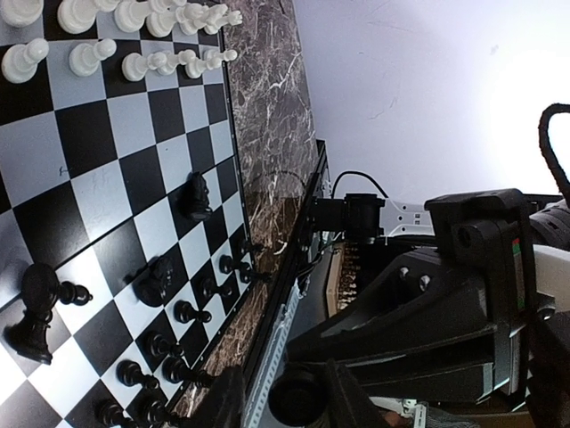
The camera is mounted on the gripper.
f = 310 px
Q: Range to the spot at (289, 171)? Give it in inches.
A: 18.4 in
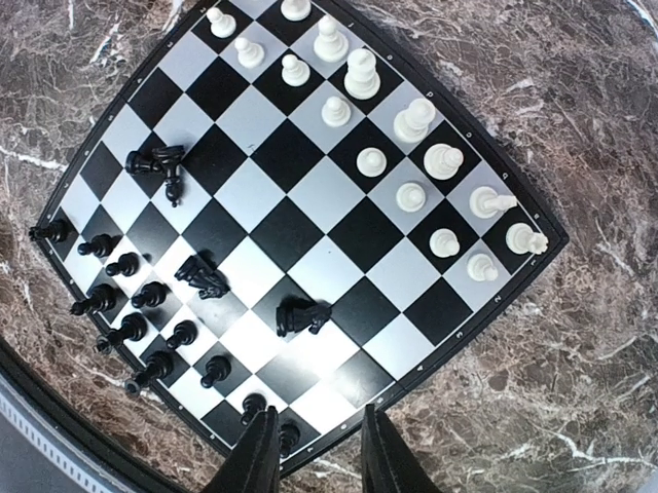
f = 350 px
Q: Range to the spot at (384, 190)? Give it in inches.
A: 7.5 in
